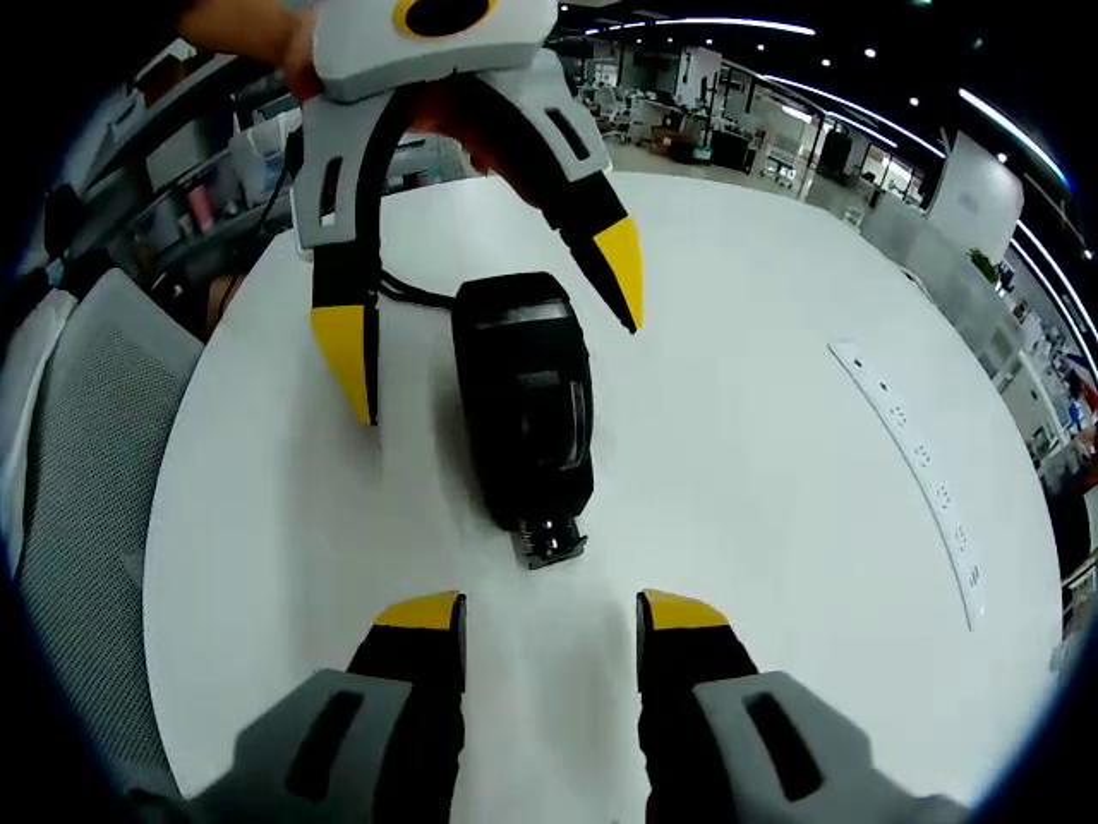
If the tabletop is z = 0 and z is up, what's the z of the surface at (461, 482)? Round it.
0 inches
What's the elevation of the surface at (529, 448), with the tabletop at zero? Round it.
2 inches
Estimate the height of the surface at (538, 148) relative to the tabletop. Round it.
5 inches
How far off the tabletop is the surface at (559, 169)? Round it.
5 inches
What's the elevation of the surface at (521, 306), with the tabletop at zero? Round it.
3 inches
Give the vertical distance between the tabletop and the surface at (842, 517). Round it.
0 inches
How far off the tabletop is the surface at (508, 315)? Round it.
3 inches
